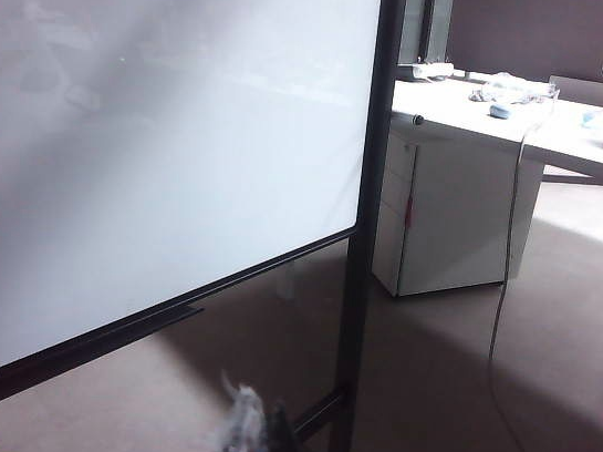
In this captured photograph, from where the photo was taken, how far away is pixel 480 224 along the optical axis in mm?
1851

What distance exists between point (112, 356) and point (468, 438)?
1.027 meters

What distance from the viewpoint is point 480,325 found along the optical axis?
173.7 centimetres

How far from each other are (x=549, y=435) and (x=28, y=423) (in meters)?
1.320

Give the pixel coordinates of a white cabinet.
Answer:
[447, 219]

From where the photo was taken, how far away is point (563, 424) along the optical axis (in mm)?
1337

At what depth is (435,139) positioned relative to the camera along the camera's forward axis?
1.641 meters

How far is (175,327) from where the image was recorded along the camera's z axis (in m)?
1.658

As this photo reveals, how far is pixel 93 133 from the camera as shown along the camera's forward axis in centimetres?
44.2

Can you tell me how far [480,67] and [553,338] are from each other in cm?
97.5

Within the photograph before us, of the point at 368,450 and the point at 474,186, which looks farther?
the point at 474,186

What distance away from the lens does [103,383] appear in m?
1.414

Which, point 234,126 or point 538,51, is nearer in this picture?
point 234,126

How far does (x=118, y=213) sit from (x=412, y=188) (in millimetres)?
1325

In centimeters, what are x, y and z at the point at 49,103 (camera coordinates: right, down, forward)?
(-20.3, -9.9, 41.0)

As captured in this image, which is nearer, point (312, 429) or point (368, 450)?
point (312, 429)

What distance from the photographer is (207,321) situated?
66.55 inches

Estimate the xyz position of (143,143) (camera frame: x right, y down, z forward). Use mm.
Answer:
(-149, -78, 477)
